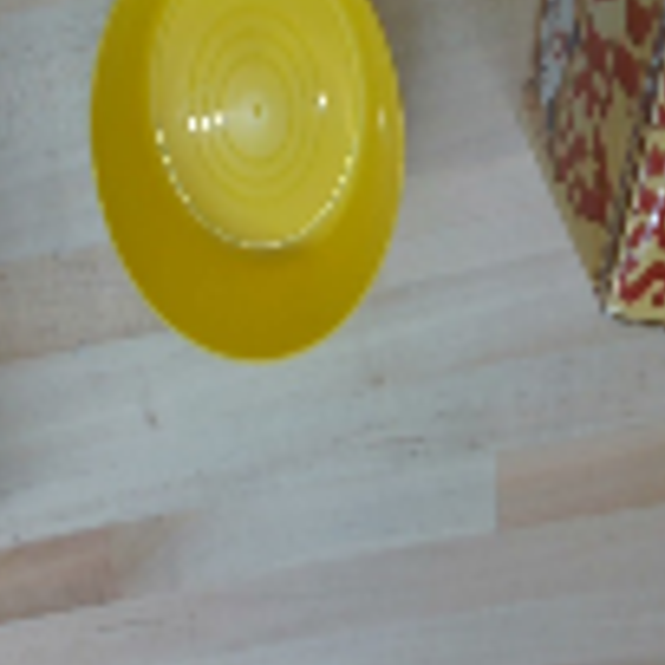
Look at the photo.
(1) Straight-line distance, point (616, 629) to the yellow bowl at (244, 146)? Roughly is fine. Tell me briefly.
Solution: That's roughly 27 cm.
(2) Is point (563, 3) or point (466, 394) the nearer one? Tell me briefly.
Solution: That would be point (563, 3).
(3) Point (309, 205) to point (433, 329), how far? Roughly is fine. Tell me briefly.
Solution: Around 7 cm, point to point.
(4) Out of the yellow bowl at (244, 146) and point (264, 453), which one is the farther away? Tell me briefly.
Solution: Point (264, 453) is deeper.
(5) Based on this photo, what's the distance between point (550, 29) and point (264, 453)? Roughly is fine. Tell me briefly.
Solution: Around 19 cm.
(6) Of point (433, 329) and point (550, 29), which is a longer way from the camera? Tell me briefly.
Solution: The farther one is point (433, 329).
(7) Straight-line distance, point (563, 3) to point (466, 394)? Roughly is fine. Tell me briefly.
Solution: Approximately 14 cm.
